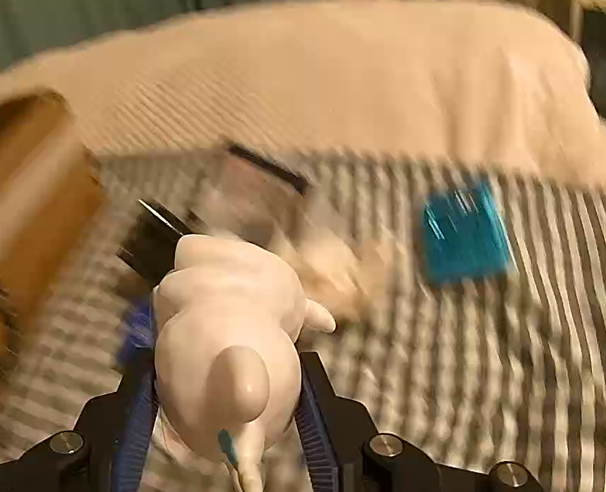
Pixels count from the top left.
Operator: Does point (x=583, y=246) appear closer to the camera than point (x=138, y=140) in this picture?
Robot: Yes.
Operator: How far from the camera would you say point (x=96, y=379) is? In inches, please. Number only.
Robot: 11.5
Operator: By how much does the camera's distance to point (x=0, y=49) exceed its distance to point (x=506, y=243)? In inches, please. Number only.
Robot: 27.5
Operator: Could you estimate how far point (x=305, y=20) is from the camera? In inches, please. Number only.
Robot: 22.6
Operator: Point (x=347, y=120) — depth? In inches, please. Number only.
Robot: 18.6
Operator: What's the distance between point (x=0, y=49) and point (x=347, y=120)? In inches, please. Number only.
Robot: 48.3
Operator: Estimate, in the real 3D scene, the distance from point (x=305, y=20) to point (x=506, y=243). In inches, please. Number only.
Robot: 17.2
